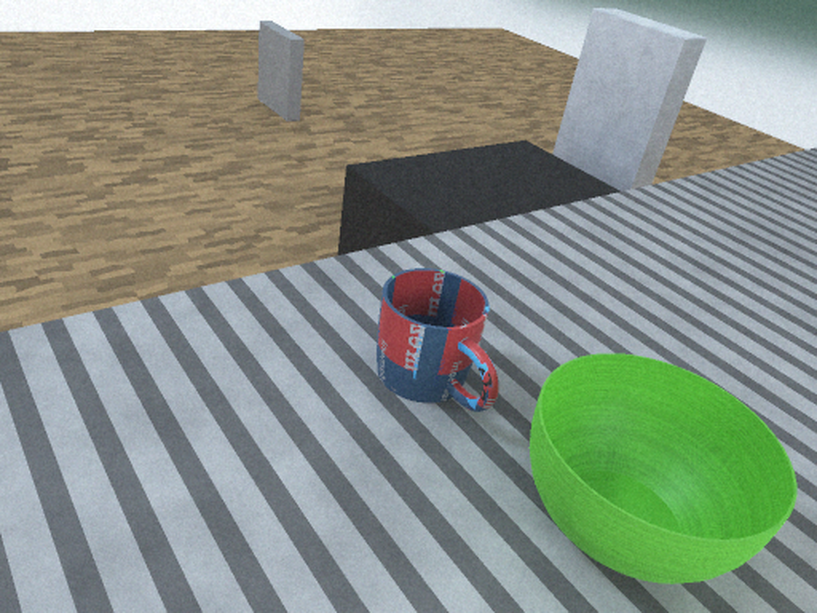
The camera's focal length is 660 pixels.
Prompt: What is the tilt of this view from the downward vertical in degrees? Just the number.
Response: 56

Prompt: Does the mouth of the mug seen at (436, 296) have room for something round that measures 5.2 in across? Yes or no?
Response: No

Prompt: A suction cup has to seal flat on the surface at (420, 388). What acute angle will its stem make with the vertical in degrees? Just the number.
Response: 83

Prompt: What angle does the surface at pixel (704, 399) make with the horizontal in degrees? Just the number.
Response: 87

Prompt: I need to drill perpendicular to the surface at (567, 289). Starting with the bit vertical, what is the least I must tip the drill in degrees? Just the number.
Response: 0

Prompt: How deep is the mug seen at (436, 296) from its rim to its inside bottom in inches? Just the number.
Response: 2.6

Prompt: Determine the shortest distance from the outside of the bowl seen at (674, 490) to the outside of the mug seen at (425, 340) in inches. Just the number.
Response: 1.2

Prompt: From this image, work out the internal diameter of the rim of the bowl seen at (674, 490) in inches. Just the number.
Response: 5.3

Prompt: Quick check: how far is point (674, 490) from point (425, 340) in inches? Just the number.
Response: 7.2

